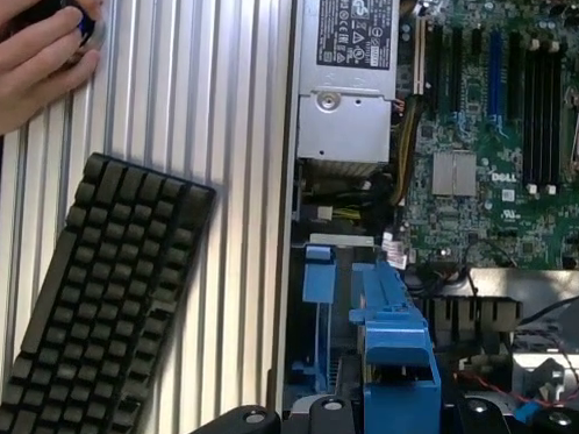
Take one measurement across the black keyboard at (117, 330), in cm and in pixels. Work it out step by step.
Physical size ~ 12.1 cm
Edges: (36, 302), (161, 346)
Size in pixels = sqrt((161 - 36)**2 + (346 - 302)**2) = 133 px
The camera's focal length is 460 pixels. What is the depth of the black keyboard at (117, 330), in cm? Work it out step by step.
Depth = focal length * physical size / size in pixels = 460 * 12.1 / 133 = 41.8 cm
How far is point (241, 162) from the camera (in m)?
0.47
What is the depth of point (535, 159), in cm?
47.4
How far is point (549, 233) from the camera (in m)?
0.47
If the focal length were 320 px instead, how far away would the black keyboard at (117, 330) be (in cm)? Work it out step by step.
Depth = focal length * physical size / size in pixels = 320 * 12.1 / 133 = 29.1 cm
